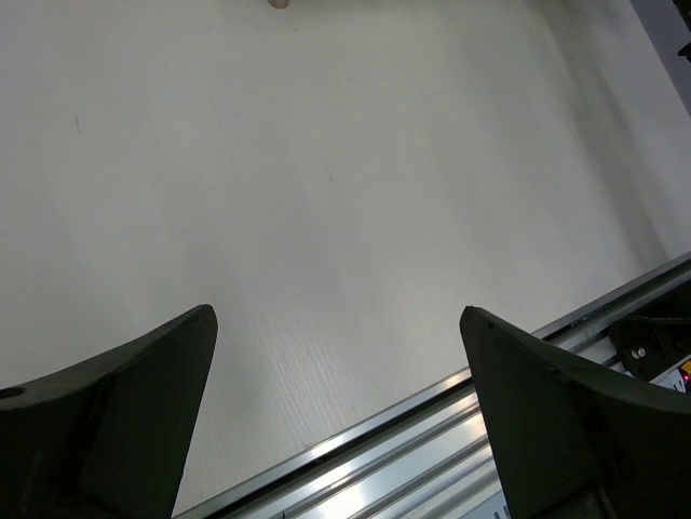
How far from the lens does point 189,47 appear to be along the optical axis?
0.391m

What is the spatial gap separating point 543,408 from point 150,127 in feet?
1.230

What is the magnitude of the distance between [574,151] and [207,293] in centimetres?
46.2

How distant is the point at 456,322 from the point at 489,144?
0.212 meters

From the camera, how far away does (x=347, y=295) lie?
1.246ft

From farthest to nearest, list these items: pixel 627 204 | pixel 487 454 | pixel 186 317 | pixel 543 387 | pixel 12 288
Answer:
pixel 627 204, pixel 487 454, pixel 12 288, pixel 186 317, pixel 543 387

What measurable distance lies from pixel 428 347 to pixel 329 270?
0.116 meters

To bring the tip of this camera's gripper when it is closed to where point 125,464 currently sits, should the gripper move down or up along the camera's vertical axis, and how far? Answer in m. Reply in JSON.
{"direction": "down", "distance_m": 0.023}

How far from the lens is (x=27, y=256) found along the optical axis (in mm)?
310

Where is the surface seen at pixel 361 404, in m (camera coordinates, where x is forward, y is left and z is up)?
(0.360, -0.012, -0.121)

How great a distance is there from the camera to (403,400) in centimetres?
37.3

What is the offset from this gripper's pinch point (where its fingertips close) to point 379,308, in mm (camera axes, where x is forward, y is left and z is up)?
(237, -32, -22)

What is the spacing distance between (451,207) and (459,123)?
10.3 centimetres

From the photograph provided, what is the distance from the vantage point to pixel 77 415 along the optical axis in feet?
0.236

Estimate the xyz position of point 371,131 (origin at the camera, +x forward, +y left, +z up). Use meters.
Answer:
(0.431, -0.025, 0.135)

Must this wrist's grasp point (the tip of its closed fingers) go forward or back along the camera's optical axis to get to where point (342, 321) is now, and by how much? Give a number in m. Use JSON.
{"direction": "forward", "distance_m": 0.224}

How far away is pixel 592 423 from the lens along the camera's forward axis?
0.243 ft

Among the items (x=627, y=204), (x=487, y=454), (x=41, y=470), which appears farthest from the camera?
(x=627, y=204)

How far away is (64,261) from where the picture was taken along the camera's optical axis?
316 millimetres

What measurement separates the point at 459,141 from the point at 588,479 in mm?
433

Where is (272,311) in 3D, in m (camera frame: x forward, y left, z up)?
(0.356, 0.063, -0.041)

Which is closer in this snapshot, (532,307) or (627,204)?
(532,307)

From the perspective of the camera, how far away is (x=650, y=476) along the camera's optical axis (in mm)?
61

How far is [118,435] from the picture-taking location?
8.5cm

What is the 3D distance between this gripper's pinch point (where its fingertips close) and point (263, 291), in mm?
220

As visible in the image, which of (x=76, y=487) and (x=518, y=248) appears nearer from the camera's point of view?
(x=76, y=487)

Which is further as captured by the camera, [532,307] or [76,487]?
[532,307]
